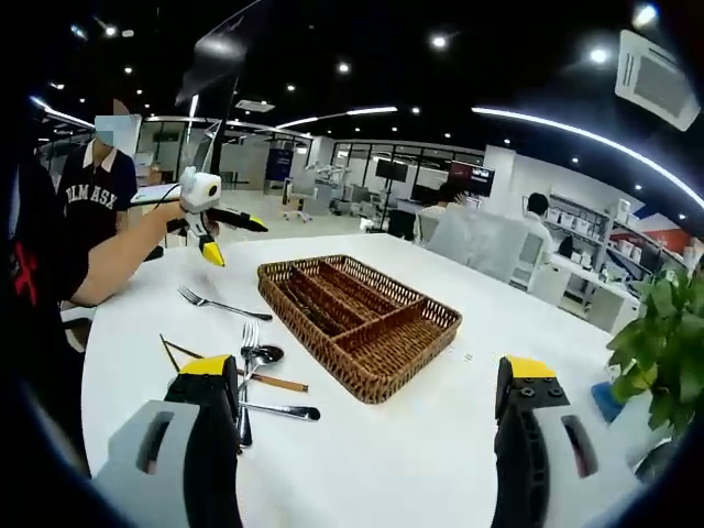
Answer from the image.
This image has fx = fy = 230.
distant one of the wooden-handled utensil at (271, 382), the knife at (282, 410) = wooden-handled utensil
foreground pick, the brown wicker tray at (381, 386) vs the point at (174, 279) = brown wicker tray at (381, 386)
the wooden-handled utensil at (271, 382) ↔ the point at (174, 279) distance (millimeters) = 351
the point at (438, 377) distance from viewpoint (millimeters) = 312
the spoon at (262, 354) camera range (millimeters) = 272
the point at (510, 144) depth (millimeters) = 4008
